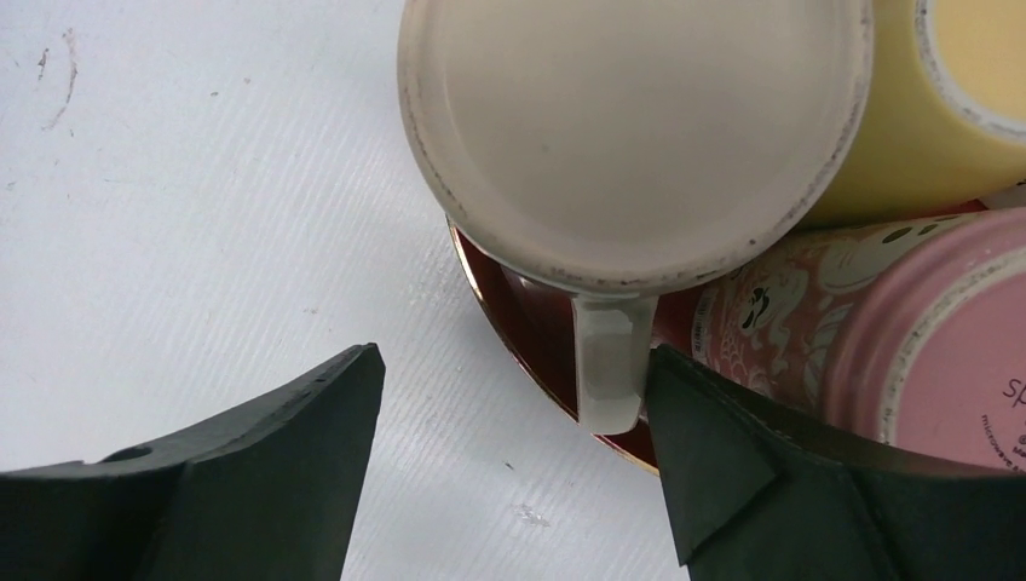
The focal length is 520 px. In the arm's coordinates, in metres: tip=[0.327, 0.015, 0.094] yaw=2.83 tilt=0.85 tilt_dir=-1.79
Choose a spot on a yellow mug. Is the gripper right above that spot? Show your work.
Yellow mug: pixel (938, 148)
Going straight down, the gripper lands at: (525, 336)
Gap right in the picture ≈ 0.099 m
Gap up in the picture ≈ 0.051 m
Picture right, in the arm's axes = (cos(yaw), sin(yaw)) = (cos(2.83), sin(2.83)) = (-0.952, 0.307)
Picture up, in the arm's axes = (-sin(yaw), cos(yaw)) = (-0.307, -0.952)
Move = gap right × picture right + gap up × picture up = 0.099 × (-0.952, 0.307) + 0.051 × (-0.307, -0.952) = (-0.110, -0.018) m
Goal = tip + move = (0.327, 0.015) + (-0.110, -0.018) = (0.217, -0.003) m
Length of the move = √((-0.110)² + (-0.018)²) = 0.111 m
Lined up (within 0.02 m)? 0.111 ≥ 0.02, so no
